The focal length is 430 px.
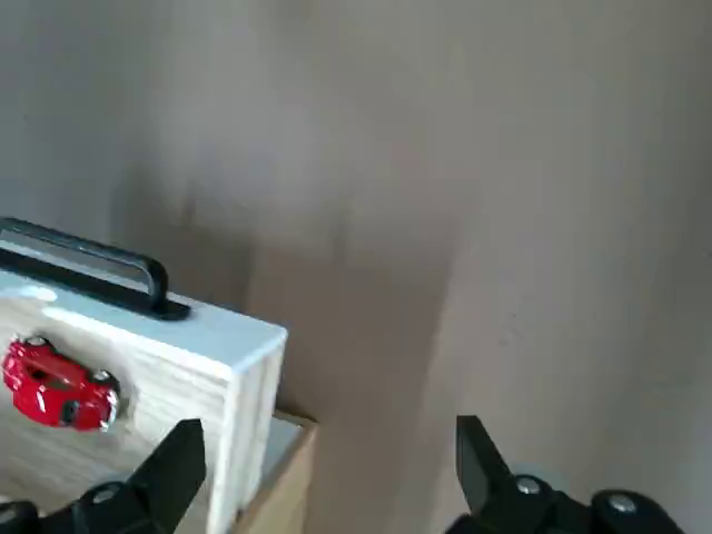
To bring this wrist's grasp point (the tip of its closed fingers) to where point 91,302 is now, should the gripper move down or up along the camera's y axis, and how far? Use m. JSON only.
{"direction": "up", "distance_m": 0.032}

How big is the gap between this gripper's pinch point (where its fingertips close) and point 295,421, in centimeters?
32.4

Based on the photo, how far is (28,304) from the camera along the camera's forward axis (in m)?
0.30

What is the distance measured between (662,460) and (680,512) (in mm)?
50

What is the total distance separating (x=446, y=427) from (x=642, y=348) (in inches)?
7.31

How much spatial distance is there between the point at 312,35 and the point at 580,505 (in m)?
0.40

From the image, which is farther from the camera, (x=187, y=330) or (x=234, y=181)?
(x=234, y=181)

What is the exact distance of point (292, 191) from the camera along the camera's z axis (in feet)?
1.36

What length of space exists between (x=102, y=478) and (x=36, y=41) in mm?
452

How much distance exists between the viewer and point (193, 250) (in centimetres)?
45.7

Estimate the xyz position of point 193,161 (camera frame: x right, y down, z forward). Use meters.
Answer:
(-0.167, -0.109, 0.437)

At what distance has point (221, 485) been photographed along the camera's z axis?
28.7cm

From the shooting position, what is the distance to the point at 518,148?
0.35 m

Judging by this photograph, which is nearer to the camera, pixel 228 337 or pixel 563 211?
pixel 228 337

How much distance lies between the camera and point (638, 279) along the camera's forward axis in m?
0.35

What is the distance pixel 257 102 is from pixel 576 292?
33.4cm

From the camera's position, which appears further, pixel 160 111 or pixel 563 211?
pixel 160 111

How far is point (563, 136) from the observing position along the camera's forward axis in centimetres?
34.3

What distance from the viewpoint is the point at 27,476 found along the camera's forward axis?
1.105 ft

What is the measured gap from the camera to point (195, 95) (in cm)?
42.2

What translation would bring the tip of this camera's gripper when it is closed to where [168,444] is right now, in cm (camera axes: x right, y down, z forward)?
(-4.4, -0.5, -3.6)

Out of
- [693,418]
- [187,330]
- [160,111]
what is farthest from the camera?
[160,111]

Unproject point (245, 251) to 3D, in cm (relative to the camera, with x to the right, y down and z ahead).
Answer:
(-11.5, -1.7, 44.1)

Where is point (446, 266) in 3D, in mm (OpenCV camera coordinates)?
(80, -2, 388)

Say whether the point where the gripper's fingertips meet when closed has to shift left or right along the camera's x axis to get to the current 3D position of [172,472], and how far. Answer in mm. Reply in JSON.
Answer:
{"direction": "left", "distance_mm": 42}

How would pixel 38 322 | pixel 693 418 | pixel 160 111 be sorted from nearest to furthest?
pixel 38 322 → pixel 693 418 → pixel 160 111

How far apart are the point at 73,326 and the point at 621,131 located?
427 mm
